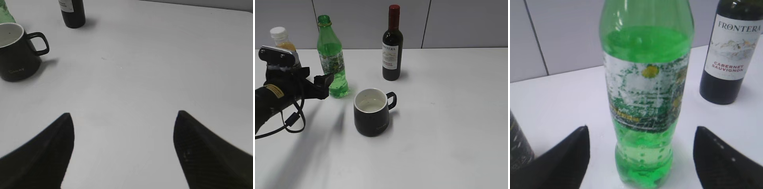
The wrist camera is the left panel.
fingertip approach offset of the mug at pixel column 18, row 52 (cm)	26.2
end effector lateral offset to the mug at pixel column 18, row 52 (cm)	left: 19.4
